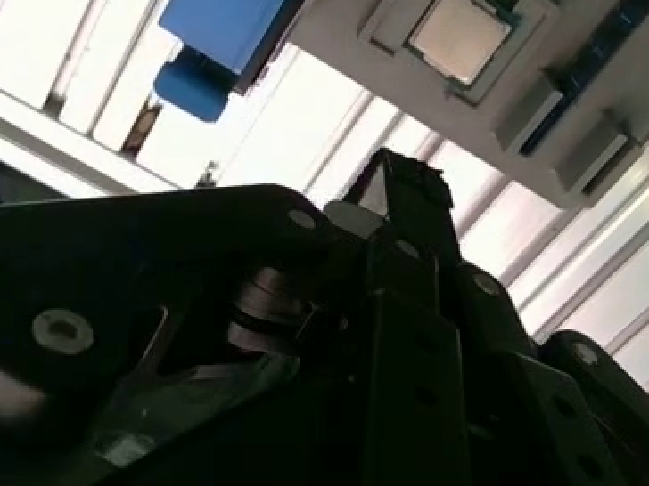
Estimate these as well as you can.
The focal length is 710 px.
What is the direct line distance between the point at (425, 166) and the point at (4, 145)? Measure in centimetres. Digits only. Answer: 26
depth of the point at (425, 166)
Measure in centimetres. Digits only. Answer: 16
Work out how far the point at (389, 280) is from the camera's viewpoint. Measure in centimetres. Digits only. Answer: 11
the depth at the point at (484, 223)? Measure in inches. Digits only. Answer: 14
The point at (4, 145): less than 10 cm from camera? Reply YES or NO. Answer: NO
